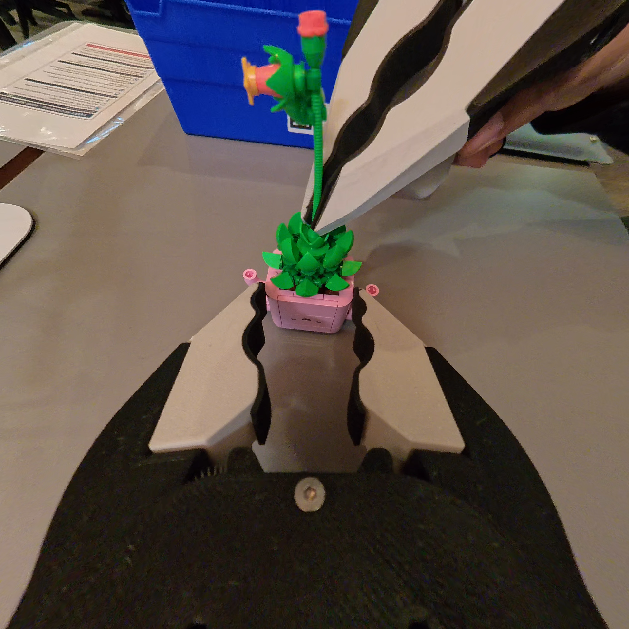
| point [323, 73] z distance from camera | 8.9 in |
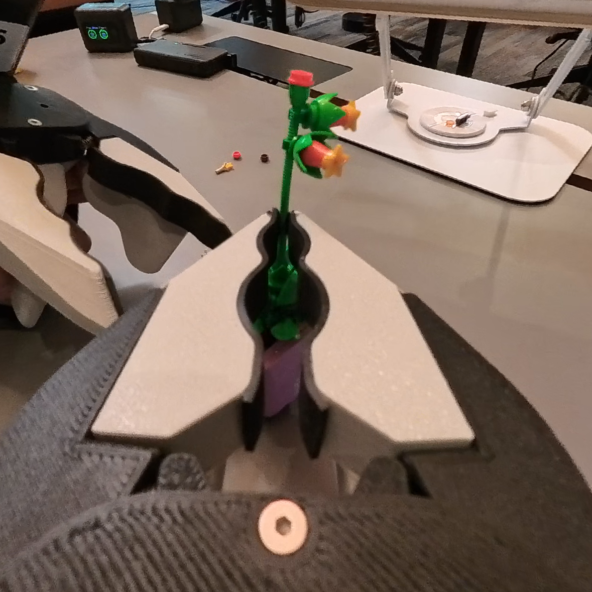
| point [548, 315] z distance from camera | 9.4 in |
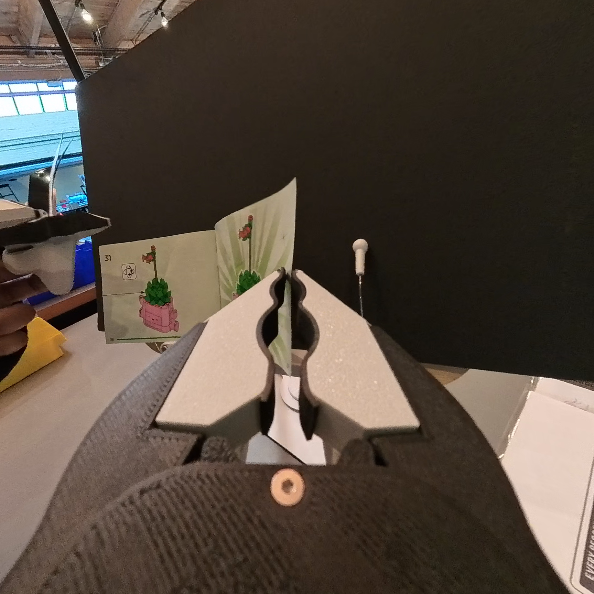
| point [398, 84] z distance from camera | 6.7 in |
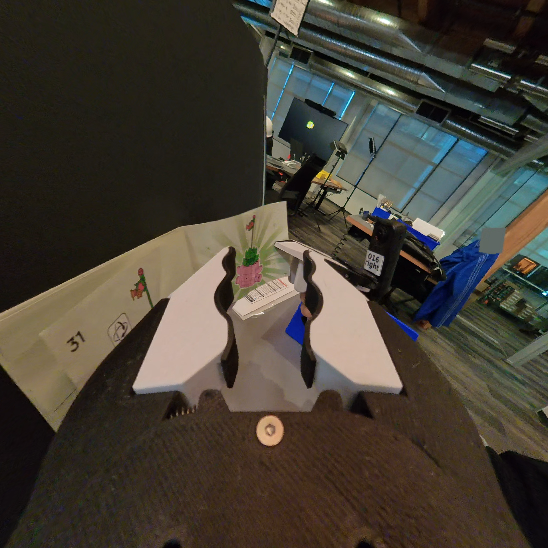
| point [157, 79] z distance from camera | 5.7 in |
